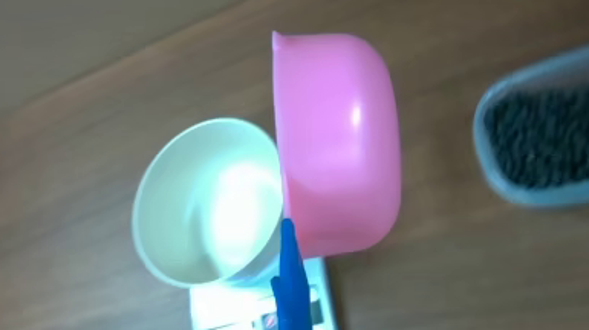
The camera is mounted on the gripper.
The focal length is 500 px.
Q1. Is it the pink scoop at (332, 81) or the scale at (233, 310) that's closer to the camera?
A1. The pink scoop.

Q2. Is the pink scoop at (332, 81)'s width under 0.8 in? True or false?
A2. False.

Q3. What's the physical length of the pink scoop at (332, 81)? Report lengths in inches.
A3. 2.4 in.

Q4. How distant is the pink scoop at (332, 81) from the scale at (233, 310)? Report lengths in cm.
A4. 41.4 cm.

